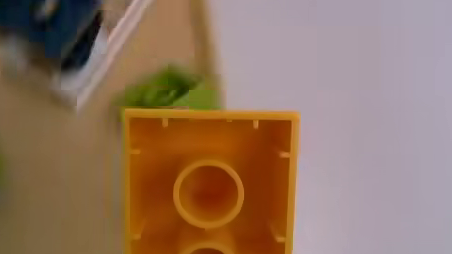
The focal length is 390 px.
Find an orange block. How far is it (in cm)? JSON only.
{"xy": [210, 175], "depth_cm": 8.1}
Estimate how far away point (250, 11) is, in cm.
19.8
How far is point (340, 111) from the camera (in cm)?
20.0
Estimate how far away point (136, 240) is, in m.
0.08
